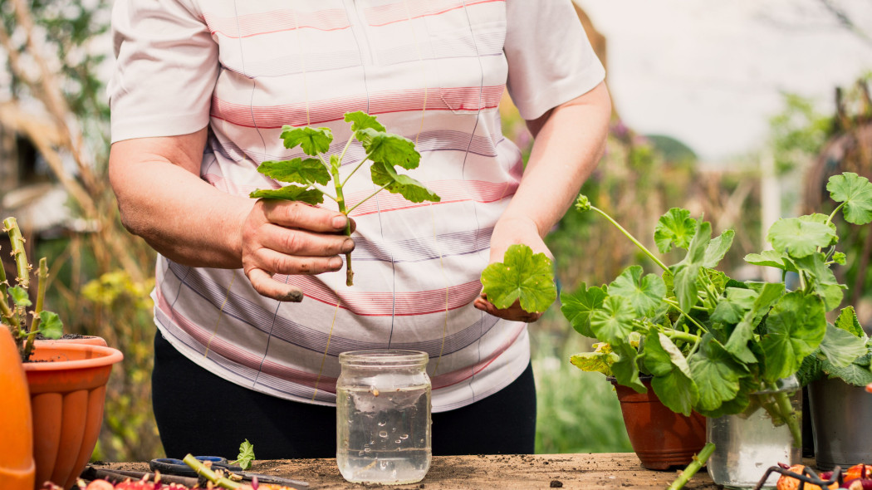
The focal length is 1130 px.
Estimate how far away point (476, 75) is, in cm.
132.8
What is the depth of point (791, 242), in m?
1.042
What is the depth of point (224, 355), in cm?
132.4
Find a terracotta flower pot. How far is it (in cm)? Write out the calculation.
Position in the image: (659, 429)
Edge pixels: (611, 381), (693, 458)
Size in pixels = √((693 - 611)² + (458 - 381)²) = 112 px
Real size ≈ 11.5 cm
Depth = focal length × real size / size in pixels = 1130 × 11.5 / 112 = 116.0 cm
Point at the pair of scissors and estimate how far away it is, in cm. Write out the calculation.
Position in the image: (222, 465)
Edge pixels: (150, 461), (307, 484)
Size in pixels = √((307 - 150)² + (484 - 461)²) = 159 px
Real size ≈ 15.3 cm
Depth = focal length × real size / size in pixels = 1130 × 15.3 / 159 = 108.7 cm
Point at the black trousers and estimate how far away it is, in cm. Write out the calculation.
Position in the image: (311, 426)
Edge pixels: (154, 408), (534, 429)
Size in pixels = √((534 - 154)² + (429 - 408)²) = 381 px
Real size ≈ 45.3 cm
Depth = focal length × real size / size in pixels = 1130 × 45.3 / 381 = 134.4 cm
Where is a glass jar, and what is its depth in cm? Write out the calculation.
Position in the image: (383, 418)
Edge pixels: (383, 350), (384, 484)
Size in pixels = √((384 - 383)² + (484 - 350)²) = 134 px
Real size ≈ 13.4 cm
Depth = focal length × real size / size in pixels = 1130 × 13.4 / 134 = 113.0 cm
